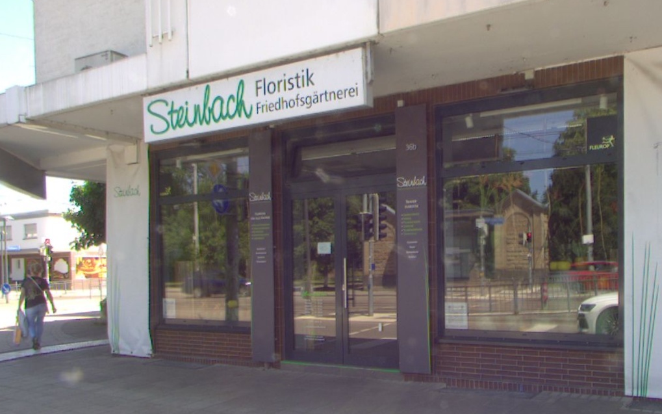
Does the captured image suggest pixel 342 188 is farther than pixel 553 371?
Yes

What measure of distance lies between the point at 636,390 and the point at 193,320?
6.32m

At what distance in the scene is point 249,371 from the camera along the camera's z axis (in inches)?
336

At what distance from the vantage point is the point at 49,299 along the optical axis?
12548 mm

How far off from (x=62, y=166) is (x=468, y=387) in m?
8.26

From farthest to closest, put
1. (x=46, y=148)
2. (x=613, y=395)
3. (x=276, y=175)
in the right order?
(x=46, y=148) → (x=276, y=175) → (x=613, y=395)

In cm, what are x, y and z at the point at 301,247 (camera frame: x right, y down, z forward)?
(-40, 55, 904)

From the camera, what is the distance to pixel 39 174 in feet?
42.1

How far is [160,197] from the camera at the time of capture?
10.2m

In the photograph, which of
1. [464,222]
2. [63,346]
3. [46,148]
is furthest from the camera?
[63,346]

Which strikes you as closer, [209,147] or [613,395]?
[613,395]

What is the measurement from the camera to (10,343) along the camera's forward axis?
13.5 meters

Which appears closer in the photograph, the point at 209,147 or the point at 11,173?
the point at 209,147

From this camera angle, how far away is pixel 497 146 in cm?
818

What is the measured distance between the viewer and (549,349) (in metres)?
6.42

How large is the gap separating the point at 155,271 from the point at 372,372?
4180mm

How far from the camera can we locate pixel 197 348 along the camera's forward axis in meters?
9.52

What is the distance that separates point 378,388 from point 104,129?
5501 mm

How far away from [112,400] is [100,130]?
4.06 m

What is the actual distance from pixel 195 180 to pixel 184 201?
3.72 ft

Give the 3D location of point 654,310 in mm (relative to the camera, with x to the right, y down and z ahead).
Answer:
(3121, 952, 5831)

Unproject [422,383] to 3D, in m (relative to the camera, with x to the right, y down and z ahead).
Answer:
(1.06, 1.96, 7.17)

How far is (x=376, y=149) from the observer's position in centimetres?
932
